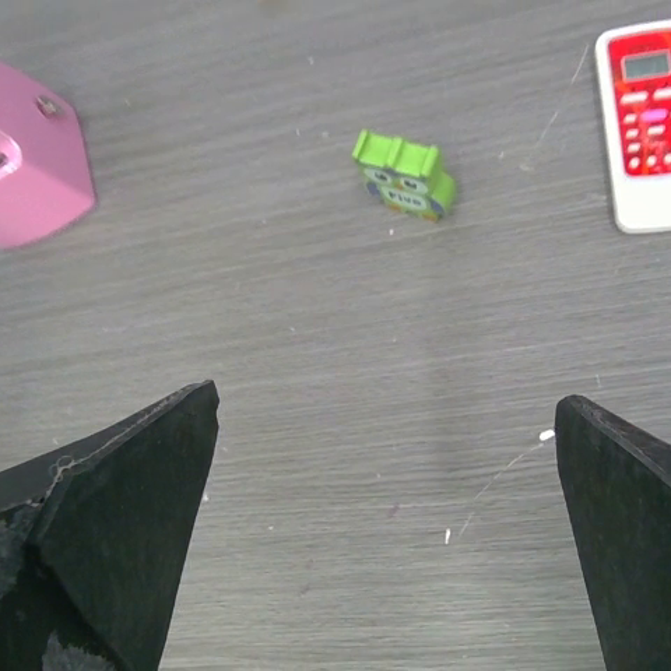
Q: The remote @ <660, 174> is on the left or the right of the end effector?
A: right
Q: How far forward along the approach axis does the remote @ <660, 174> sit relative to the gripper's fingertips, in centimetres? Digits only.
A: 21.6
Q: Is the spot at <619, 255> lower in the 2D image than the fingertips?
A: no
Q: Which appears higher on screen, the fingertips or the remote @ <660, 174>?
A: the remote @ <660, 174>
